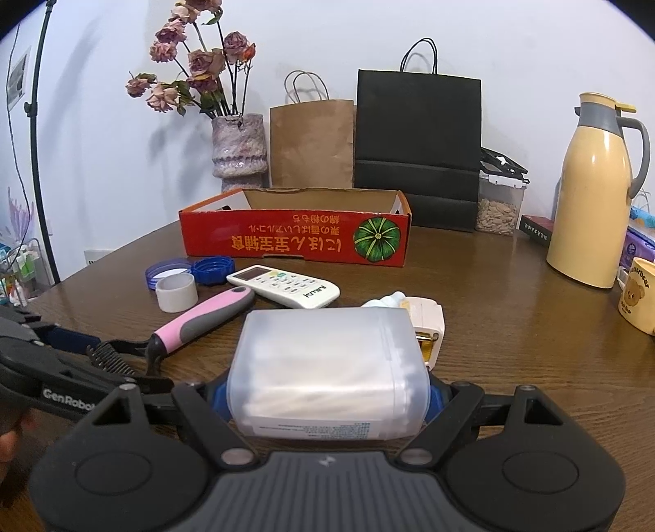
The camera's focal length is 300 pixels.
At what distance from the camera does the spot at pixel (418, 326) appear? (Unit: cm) 19.4cm
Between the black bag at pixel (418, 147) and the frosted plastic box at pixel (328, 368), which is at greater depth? The black bag
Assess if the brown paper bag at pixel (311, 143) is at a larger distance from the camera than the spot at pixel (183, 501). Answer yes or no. Yes
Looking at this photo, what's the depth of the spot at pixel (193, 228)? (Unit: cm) 40.1cm
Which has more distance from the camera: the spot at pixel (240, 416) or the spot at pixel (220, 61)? The spot at pixel (220, 61)
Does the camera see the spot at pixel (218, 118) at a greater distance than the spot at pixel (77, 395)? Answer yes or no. Yes
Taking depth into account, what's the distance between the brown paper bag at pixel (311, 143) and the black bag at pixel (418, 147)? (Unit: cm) 23.0cm
